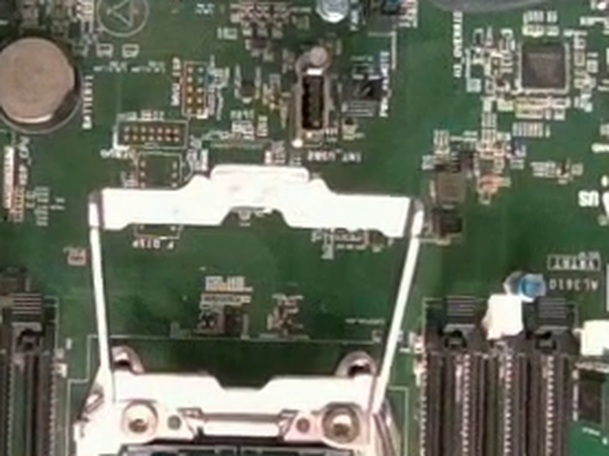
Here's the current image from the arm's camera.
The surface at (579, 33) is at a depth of 22 centimetres.
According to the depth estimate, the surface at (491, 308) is 20 centimetres from the camera.
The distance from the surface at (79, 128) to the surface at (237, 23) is 5 centimetres.
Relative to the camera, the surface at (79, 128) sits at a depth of 20 centimetres.
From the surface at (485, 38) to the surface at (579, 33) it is 2 centimetres.
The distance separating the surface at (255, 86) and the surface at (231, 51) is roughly 1 centimetre.
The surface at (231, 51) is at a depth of 21 centimetres.
